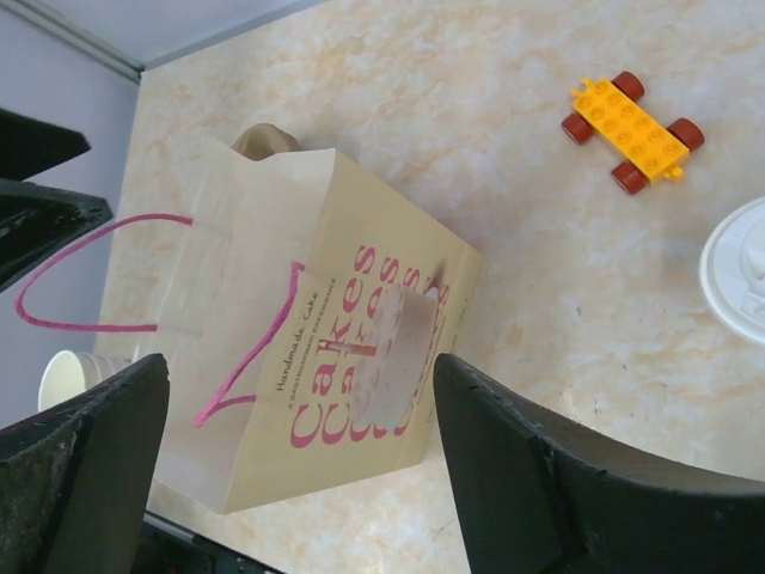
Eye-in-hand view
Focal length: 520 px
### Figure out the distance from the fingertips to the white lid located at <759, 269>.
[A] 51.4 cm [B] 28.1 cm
[B]

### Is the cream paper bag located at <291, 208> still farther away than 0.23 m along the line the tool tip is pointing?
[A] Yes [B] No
[B]

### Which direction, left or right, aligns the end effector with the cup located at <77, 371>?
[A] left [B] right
[A]

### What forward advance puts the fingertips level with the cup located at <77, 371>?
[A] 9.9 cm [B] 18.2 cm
[B]

